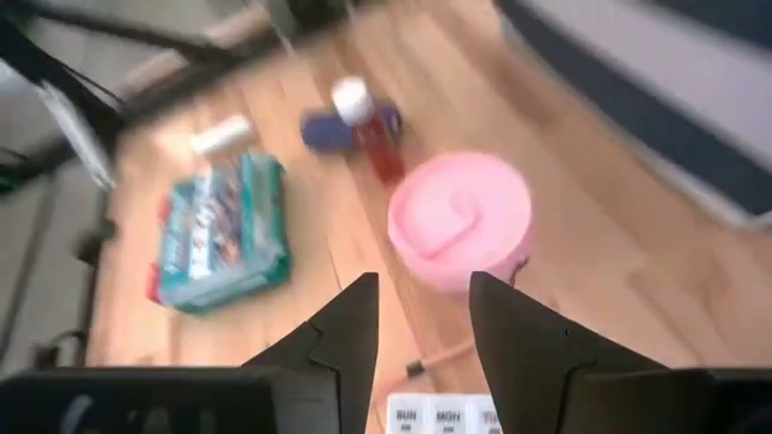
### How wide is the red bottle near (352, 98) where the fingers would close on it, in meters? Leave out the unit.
0.027

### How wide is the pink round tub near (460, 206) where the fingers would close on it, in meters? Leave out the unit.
0.085

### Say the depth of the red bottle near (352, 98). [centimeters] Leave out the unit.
30.9

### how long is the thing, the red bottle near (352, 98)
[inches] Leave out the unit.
4.1

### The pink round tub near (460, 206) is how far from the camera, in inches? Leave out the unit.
9.7

